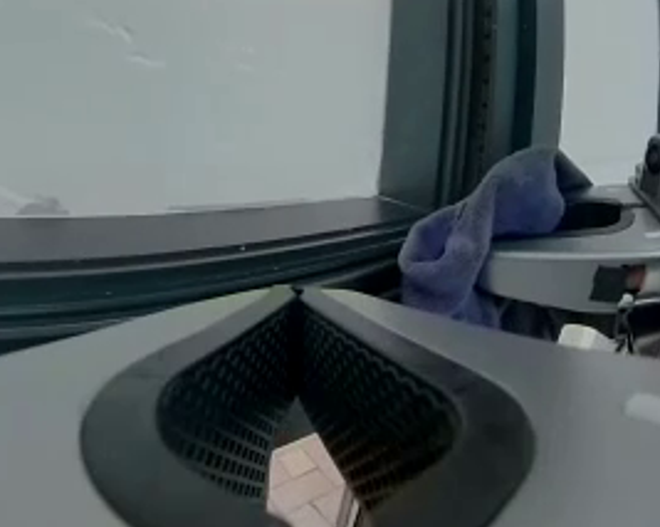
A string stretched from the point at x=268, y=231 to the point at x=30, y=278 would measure 4.4 in.
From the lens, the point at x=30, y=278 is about 4.4 in away.
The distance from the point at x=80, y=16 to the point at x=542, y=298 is 10.4 in.
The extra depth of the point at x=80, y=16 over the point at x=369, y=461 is 1.2 in.
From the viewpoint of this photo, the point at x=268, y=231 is 7.6 in away.
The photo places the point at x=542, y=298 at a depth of 7.0 in.
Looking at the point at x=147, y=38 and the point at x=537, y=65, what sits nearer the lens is the point at x=147, y=38.
